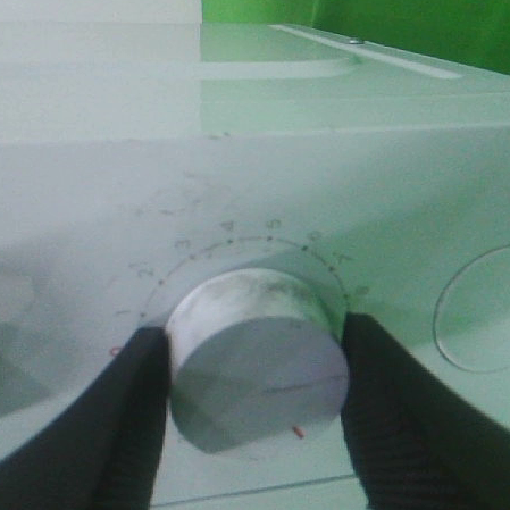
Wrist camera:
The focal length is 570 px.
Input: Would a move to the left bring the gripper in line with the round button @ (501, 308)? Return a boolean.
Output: false
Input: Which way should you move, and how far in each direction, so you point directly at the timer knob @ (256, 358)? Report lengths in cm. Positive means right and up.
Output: 0, 1
